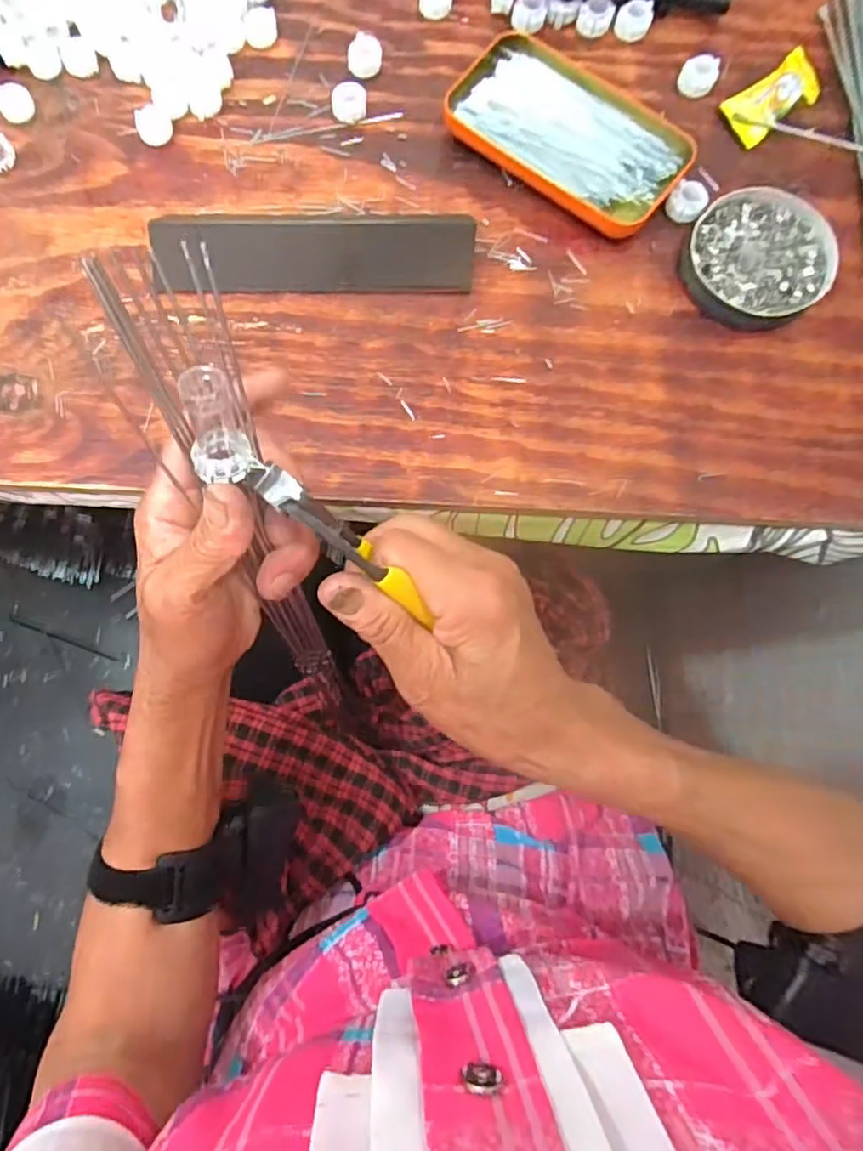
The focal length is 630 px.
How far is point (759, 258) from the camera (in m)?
0.370
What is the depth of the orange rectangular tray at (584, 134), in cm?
39.3
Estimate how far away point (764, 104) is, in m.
0.385
